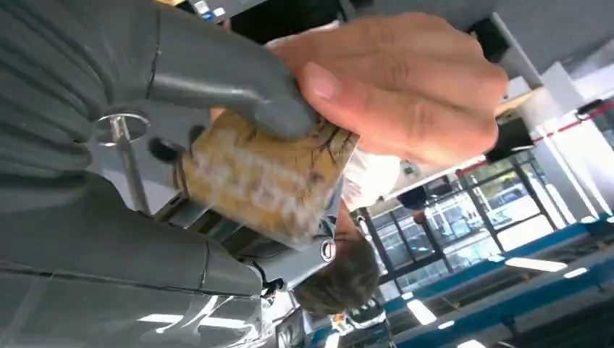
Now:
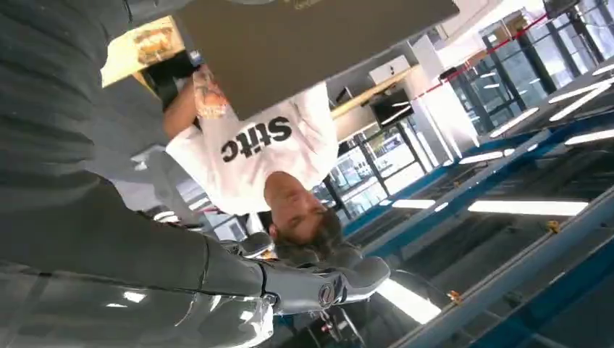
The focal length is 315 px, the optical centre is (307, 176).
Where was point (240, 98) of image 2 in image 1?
out of view
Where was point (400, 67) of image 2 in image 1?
[517, 90]
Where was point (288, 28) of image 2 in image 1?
out of view
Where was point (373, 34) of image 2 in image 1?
out of view
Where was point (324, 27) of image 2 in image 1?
out of view
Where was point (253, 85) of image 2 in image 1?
out of view
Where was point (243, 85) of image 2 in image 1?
out of view
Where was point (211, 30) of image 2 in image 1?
out of view
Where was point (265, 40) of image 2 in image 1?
out of view
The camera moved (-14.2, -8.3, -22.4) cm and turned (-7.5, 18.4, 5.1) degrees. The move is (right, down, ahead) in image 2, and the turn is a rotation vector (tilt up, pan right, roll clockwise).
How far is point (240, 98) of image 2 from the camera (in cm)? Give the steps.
In image 1: out of view, so can't triangulate
Depth by eye ≈ 39.5 cm
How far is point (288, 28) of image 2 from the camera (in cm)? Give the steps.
In image 1: out of view, so can't triangulate
Depth by eye ≈ 43.1 cm
